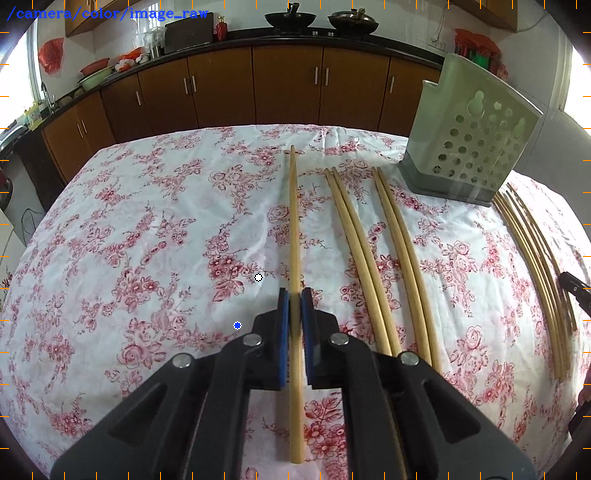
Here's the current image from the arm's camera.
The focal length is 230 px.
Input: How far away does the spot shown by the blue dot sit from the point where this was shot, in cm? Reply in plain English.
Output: Close to 12.1 cm.
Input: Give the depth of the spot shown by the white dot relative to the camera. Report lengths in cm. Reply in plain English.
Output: About 14.1 cm from the camera.
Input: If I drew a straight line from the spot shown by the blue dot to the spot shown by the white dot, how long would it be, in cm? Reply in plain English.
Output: 3.4 cm or so.
